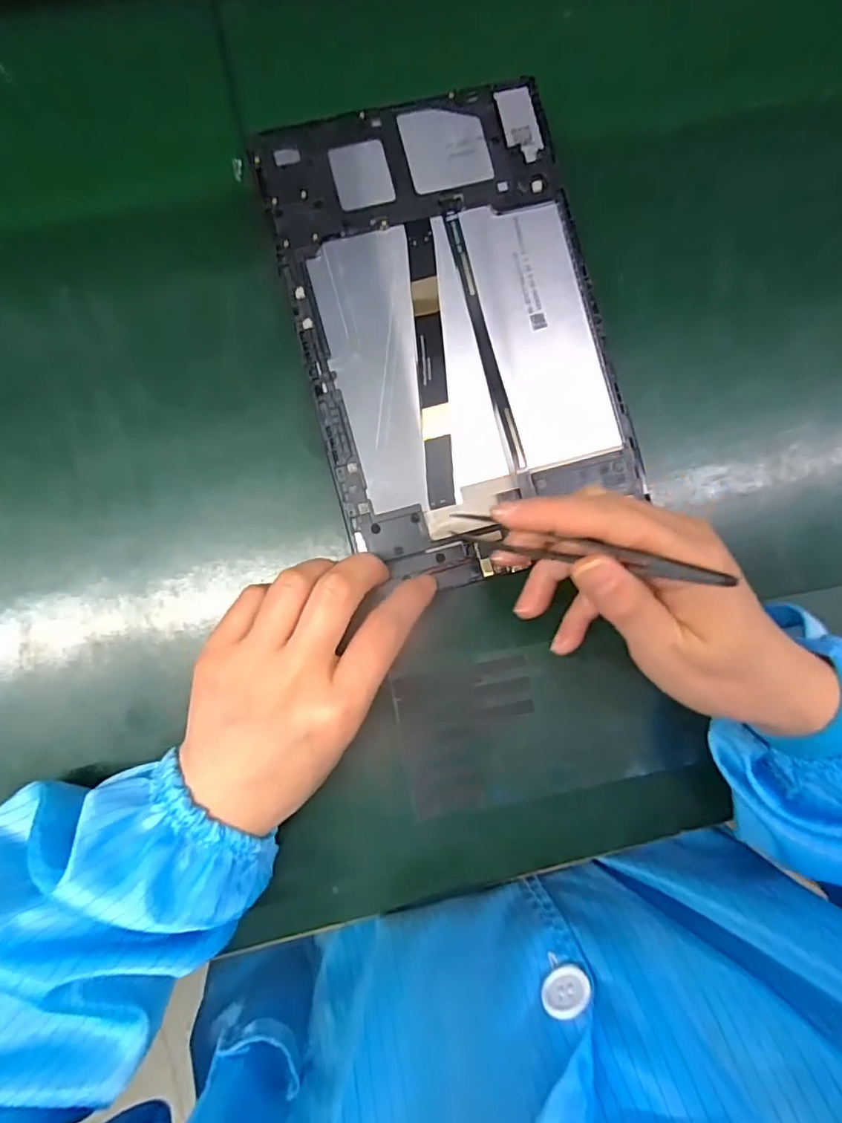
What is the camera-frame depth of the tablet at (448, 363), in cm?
28.2
